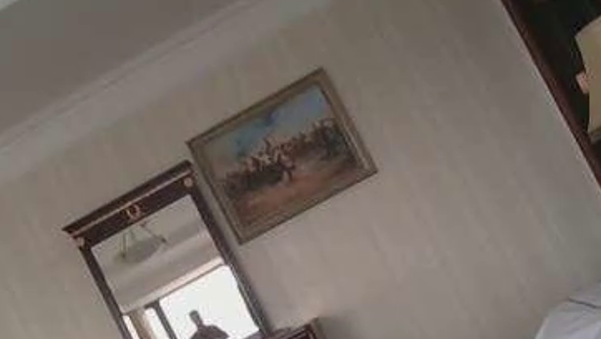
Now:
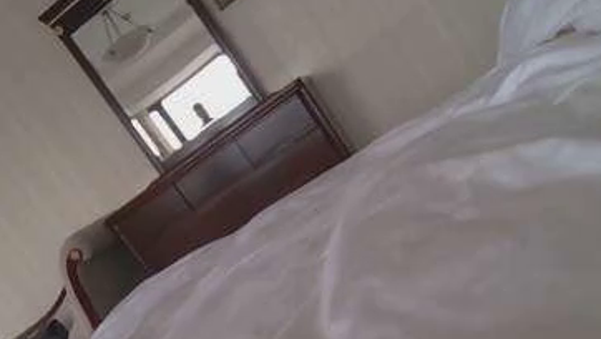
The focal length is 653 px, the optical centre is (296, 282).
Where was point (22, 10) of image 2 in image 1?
[48, 218]
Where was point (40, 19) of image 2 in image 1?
[64, 229]
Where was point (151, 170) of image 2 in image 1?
out of view
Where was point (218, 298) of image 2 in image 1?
out of view
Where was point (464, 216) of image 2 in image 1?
out of view
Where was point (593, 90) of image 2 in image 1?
out of view
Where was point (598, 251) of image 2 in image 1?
out of view
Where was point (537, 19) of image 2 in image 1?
out of view
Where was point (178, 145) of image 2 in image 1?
out of view
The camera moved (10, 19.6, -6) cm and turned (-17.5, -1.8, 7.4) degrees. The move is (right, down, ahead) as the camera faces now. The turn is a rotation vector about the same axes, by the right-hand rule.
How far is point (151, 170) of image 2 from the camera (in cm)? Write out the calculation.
Match in image 1: out of view, so can't triangulate
Depth by eye: about 351.8 cm
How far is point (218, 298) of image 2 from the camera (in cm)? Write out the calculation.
Match in image 1: out of view, so can't triangulate
Depth by eye: about 88.5 cm
